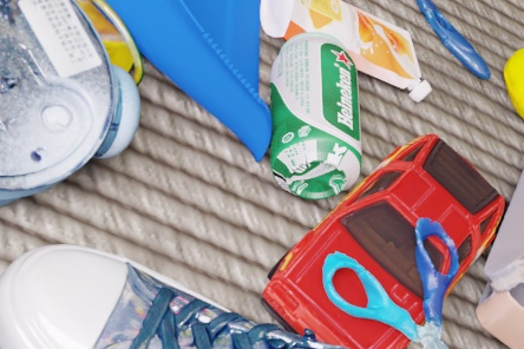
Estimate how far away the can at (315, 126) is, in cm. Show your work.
Edges: (315, 32), (315, 200)
Physical span ~ 9.9 cm
Span in pixels = 200 - 32 = 168 px
Focal length ~ 1080 px
Distance = focal length * physical span / span in pixels = 1080 * 9.9 / 168 = 63.6 cm
